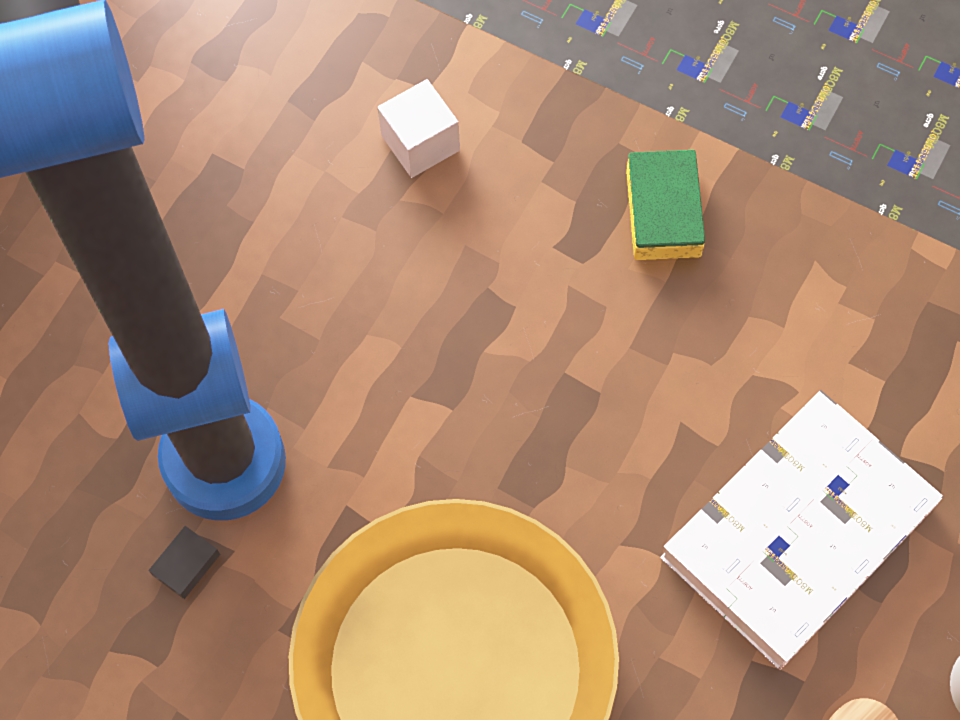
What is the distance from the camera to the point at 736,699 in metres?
1.222

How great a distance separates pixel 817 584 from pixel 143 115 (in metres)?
0.690

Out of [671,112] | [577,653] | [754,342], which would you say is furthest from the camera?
[671,112]

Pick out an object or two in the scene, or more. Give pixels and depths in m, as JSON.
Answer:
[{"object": "cube", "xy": [419, 128], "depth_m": 1.354}, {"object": "sponge", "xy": [665, 205], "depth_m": 1.345}]

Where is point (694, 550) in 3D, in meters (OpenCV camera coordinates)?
(0.161, 0.143, 1.233)

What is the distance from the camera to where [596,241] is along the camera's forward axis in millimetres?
1367

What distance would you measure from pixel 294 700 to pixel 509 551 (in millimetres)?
199

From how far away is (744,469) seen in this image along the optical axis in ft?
4.121

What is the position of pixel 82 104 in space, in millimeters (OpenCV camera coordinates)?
(-190, -122, 785)

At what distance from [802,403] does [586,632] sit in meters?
0.259

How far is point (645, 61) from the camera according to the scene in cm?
252.3

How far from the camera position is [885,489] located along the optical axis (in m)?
1.248

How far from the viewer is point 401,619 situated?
124.6cm

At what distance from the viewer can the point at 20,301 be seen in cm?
135.5

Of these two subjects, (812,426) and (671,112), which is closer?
(812,426)

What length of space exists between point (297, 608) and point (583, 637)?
0.719 ft

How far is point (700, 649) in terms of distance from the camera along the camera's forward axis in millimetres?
1237

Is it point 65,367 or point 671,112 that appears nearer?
point 65,367
